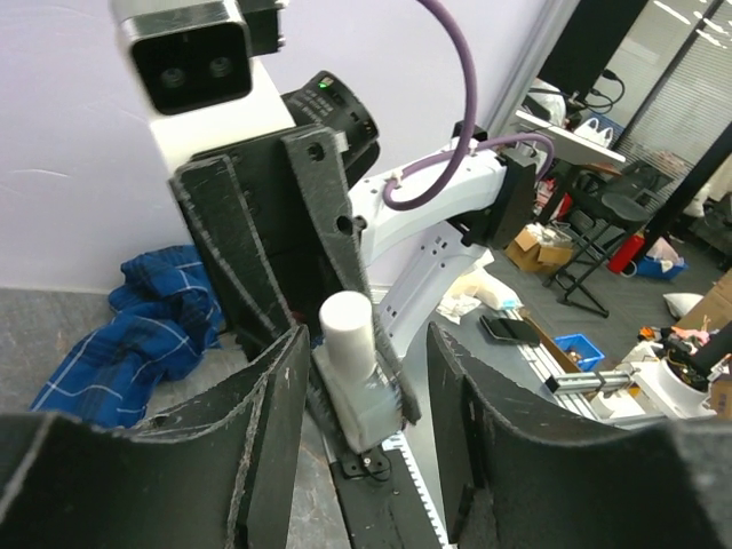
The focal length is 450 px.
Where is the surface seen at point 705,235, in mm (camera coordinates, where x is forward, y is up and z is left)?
(4529, 418, -3396)

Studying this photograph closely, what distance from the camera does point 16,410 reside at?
1.669ft

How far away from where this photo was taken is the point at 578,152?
104.1 centimetres

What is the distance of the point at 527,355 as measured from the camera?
0.977 metres

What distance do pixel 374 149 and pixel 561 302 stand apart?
121.88 inches

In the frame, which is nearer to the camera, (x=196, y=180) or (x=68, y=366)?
(x=196, y=180)

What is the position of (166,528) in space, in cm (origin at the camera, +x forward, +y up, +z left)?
(5.1, -2.9, 2.4)

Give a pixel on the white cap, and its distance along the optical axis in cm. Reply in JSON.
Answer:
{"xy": [345, 332], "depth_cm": 13.1}

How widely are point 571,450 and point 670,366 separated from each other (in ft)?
3.687

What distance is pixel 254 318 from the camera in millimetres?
176

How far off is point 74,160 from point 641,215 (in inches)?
127.87

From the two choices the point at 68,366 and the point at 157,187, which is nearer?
the point at 68,366

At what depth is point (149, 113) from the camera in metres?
0.180

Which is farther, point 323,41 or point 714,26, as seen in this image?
point 714,26

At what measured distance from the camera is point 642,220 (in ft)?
9.624

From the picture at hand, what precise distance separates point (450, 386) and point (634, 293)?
13.973ft

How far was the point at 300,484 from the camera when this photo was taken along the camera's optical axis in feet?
1.846

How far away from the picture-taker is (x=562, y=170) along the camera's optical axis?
3.982 meters
